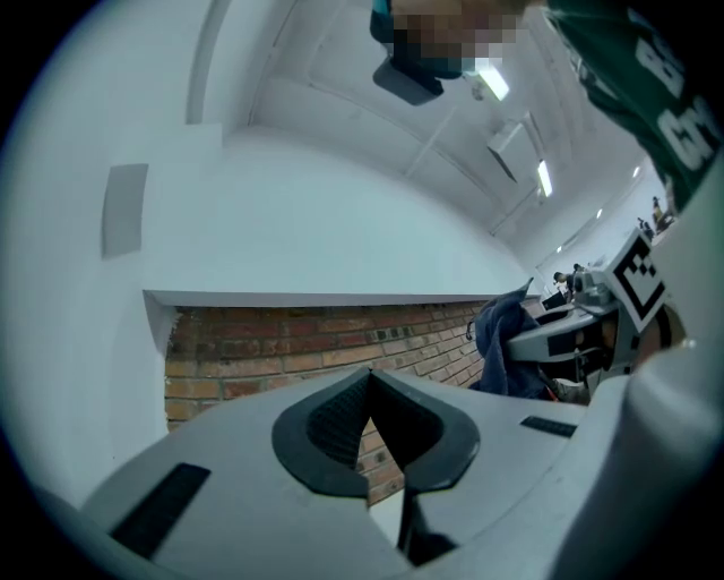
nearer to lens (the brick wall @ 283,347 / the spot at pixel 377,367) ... the brick wall @ 283,347
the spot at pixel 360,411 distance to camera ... 0.095 m
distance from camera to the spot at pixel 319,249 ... 0.540 m
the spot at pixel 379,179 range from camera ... 1.253 m
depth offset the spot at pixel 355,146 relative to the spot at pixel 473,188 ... -0.807 m
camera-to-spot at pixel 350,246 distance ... 0.621 m
